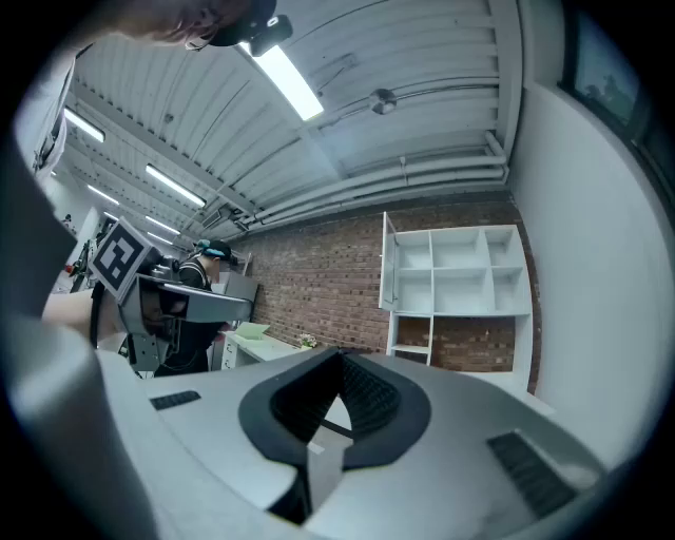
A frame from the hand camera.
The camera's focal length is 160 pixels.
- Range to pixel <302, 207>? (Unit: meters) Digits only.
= 2.11
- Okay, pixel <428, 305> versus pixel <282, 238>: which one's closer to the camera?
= pixel <428, 305>
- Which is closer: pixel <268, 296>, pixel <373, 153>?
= pixel <373, 153>
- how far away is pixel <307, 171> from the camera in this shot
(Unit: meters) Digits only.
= 1.95
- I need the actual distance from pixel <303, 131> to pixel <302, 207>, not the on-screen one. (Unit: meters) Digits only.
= 1.00
